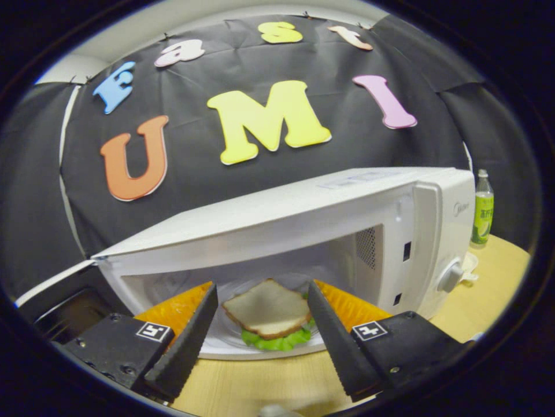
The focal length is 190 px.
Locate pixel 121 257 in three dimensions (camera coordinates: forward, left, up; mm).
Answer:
(115, 138, -49)

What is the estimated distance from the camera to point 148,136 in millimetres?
454

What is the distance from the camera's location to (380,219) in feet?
0.42

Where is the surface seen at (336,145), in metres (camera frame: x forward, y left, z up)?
(0.518, -0.186, 0.219)

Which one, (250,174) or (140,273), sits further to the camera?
(250,174)

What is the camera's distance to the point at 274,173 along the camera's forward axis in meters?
0.51

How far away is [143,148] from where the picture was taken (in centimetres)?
45.8

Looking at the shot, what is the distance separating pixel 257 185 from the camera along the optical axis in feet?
1.67

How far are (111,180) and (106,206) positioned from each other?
11.5 centimetres

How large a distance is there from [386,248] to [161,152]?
60.9 centimetres

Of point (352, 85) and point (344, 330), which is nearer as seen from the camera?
point (344, 330)

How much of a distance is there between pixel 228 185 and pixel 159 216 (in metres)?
0.24

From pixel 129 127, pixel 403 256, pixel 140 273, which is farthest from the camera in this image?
pixel 129 127

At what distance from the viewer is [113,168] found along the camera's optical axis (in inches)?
17.62

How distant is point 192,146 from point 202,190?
0.15 m

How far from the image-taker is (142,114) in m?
0.44

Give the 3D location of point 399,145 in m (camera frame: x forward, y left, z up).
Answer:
(0.518, -0.446, 0.253)

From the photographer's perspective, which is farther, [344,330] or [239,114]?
[239,114]

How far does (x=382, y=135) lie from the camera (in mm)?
515

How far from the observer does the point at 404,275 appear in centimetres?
14.8

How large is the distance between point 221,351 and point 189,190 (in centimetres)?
46.5

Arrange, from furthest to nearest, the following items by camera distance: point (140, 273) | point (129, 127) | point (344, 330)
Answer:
1. point (129, 127)
2. point (140, 273)
3. point (344, 330)

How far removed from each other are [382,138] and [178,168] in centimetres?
66.9
